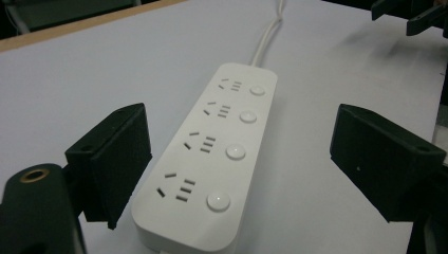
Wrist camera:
Does the round button @ (218, 198) fit in 29 millimetres of space side to side?
=> yes
